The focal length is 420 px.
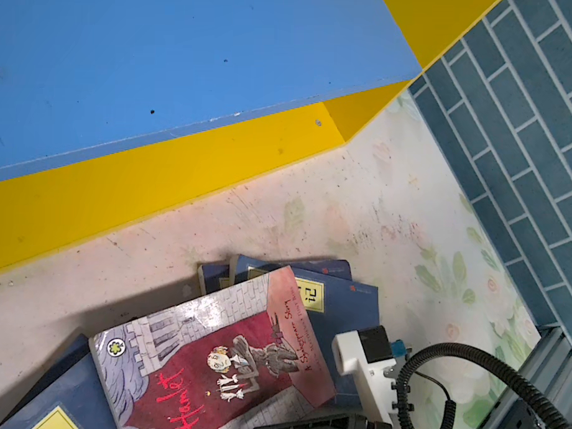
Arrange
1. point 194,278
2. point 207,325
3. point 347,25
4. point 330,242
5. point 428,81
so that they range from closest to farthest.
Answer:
point 207,325 → point 194,278 → point 347,25 → point 330,242 → point 428,81

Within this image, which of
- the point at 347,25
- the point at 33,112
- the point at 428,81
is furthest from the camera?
the point at 428,81

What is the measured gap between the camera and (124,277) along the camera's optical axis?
361 millimetres

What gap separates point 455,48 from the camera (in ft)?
2.521

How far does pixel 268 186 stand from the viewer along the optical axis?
1.628 ft

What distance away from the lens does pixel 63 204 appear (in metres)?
0.348

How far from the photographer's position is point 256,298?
38.5cm

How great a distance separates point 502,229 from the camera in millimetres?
777

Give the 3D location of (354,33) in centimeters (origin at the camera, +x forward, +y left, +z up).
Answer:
(44.4, -6.6, 16.4)

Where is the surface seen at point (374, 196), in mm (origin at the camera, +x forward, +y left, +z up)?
(600, -123, 19)

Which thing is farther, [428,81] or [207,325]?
[428,81]

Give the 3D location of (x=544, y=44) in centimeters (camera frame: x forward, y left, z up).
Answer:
(67.6, -38.8, 23.2)

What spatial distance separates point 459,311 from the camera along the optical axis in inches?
23.58

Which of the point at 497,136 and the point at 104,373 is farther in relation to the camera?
the point at 497,136

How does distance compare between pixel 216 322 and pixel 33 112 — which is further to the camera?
pixel 216 322

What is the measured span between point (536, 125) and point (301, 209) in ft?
1.475

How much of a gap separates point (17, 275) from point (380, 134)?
0.521 metres

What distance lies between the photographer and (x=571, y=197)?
69.0cm

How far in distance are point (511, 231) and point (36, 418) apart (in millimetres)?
769

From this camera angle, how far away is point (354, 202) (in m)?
0.569

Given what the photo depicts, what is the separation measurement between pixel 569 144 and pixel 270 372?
0.598 m

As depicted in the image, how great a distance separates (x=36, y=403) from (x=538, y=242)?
0.772 meters

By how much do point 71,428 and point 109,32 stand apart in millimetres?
243
